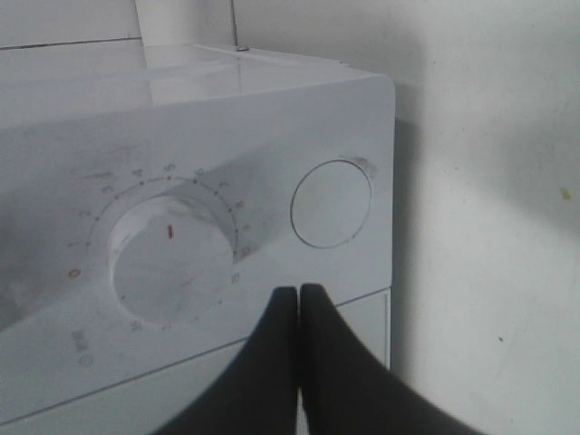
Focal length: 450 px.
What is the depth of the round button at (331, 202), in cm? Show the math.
True size ≈ 3.6 cm
Endpoints: (331, 159), (331, 247)
Size in the image = 247 - 159 = 88 px
Depth = focal length * true size / size in the image = 450 * 3.6 / 88 = 18.4 cm
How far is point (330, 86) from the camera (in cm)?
15.8
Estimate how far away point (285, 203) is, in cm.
16.4
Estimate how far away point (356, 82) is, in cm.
16.1
